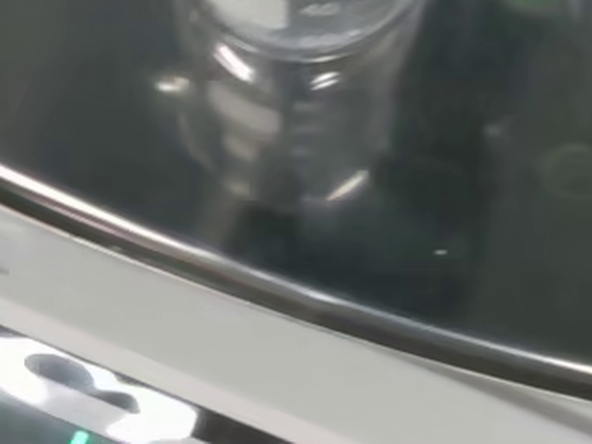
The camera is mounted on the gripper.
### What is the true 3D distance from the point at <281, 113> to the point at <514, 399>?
6.9 cm

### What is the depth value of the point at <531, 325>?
20.3 cm

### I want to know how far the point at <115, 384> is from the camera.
22.0 cm

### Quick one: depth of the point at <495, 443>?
21.3 cm

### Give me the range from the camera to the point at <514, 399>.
21.4 cm

